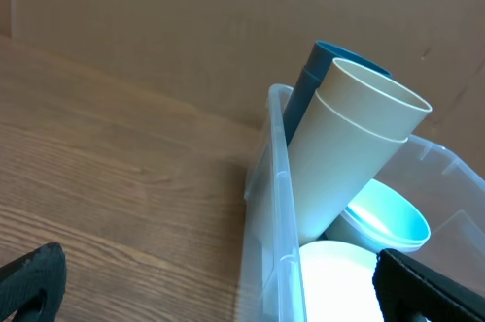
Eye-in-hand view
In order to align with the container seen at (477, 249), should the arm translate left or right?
From what I can see, right.

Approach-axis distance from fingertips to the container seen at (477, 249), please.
7.7 inches.

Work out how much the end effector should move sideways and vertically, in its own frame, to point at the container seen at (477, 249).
The gripper should go 11.3 inches right and 7.3 inches down.

